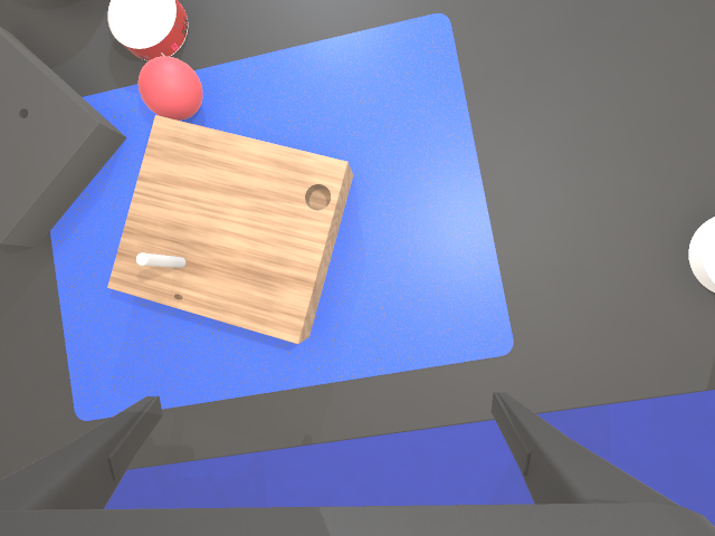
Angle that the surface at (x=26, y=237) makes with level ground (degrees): 90
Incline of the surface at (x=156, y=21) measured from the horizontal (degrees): 0
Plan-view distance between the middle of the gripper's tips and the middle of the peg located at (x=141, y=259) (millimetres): 215
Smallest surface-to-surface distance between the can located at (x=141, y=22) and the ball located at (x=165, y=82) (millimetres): 28
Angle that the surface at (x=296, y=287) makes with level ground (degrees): 0
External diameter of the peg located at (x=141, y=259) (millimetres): 11
